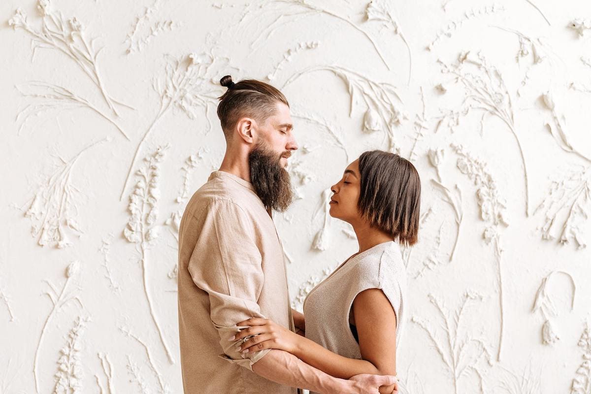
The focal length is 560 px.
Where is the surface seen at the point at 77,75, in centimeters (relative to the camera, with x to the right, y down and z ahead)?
(-96, -54, 249)

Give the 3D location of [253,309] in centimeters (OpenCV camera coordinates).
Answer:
(-10, 27, 134)

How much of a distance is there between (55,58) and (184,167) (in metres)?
0.76

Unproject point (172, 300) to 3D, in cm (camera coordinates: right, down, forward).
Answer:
(-53, 45, 244)

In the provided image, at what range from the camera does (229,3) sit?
2.49m

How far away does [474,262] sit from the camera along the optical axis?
2443mm

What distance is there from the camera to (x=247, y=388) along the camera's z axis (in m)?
1.45

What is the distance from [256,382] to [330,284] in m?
0.32

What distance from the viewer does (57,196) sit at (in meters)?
2.46

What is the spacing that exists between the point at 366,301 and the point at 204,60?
149 centimetres

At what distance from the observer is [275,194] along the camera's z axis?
1.59 meters

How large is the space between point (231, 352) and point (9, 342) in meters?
1.55

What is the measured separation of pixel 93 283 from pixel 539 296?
6.30 feet

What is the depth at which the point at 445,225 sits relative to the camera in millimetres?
2451

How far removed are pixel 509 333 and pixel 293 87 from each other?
1.41 m

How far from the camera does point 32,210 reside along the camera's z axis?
2.45 meters

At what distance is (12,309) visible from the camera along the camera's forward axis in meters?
2.43

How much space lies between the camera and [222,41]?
8.13 feet
